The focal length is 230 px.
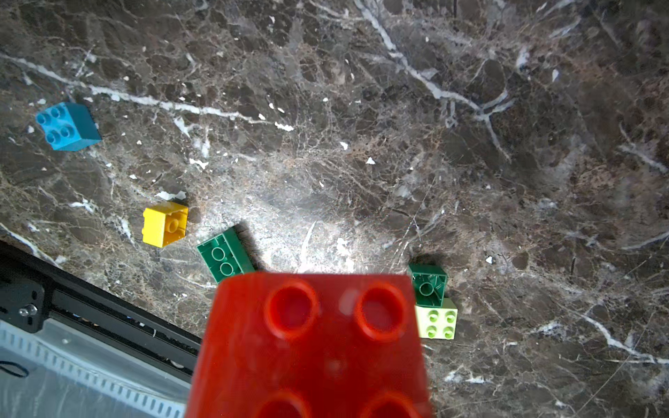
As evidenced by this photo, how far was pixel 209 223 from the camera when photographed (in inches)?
9.60

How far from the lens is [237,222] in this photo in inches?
9.51

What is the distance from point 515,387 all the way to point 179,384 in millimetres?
395

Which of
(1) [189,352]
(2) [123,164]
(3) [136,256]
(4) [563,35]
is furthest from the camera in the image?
(1) [189,352]

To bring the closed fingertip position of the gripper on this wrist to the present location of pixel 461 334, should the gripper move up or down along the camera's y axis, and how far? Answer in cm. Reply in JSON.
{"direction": "down", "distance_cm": 6.9}

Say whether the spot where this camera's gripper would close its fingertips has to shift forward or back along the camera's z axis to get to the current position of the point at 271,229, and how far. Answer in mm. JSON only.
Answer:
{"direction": "forward", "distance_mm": 146}

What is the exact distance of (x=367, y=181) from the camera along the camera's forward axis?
224 millimetres

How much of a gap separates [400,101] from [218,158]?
177mm

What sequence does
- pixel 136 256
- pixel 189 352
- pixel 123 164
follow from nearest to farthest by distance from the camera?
1. pixel 123 164
2. pixel 136 256
3. pixel 189 352

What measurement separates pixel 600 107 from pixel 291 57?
267 millimetres

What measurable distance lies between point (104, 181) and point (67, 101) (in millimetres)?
75

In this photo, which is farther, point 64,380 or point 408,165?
point 64,380

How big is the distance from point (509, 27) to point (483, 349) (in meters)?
0.286

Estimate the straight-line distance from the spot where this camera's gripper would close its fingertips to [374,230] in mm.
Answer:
150

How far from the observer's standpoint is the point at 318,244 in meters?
0.241

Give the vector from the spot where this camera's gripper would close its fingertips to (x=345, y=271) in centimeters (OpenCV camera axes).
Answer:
(1.4, 0.5, 15.0)

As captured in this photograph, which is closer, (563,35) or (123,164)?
(563,35)

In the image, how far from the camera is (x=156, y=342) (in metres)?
0.280

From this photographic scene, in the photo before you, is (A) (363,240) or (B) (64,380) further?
(B) (64,380)

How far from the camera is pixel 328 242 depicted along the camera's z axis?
0.787 ft

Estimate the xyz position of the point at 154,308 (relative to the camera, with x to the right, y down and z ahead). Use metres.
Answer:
(-0.205, 0.101, 0.270)

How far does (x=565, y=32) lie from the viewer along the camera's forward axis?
7.44 inches

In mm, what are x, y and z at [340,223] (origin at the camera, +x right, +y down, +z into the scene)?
(10, 8, 235)

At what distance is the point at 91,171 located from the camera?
0.787 ft

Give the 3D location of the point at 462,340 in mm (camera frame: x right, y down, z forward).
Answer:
(143, 127, 254)

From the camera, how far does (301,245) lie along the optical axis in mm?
242

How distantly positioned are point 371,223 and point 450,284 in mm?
101
